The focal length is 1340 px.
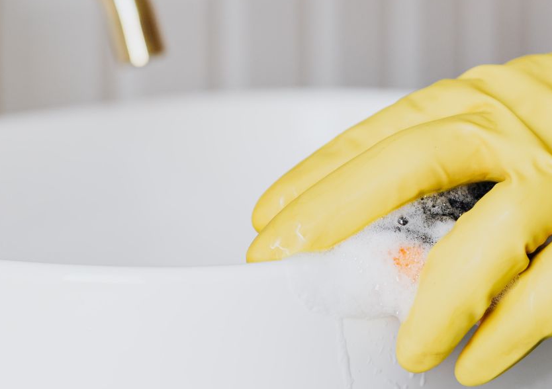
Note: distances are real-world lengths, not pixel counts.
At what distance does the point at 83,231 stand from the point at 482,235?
355mm

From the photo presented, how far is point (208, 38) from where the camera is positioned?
36.2 inches

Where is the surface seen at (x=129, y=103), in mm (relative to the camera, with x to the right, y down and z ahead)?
(-81, -50, 734)

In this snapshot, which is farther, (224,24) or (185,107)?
(224,24)

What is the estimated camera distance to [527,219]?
37cm

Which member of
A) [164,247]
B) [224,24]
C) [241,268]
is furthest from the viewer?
[224,24]

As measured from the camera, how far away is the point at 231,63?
0.94 meters

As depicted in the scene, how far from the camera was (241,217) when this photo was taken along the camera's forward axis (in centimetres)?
72

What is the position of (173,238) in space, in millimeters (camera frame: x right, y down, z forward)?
(-55, 23, 713)

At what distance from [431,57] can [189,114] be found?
39 centimetres

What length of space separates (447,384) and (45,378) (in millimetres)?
125

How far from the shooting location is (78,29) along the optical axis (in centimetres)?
85

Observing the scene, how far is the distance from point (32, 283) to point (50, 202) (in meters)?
0.33

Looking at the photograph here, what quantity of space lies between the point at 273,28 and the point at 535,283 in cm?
60

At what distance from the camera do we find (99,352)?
0.36 meters

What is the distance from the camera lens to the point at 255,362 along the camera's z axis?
367 mm

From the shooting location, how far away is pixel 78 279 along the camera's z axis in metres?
0.35

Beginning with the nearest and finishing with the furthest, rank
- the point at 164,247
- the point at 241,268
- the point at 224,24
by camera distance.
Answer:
the point at 241,268
the point at 164,247
the point at 224,24

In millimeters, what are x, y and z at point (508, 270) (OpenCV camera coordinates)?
(64, 21, 368)

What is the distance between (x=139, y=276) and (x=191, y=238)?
364 millimetres

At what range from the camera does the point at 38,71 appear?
2.73ft

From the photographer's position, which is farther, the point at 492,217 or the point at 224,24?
the point at 224,24
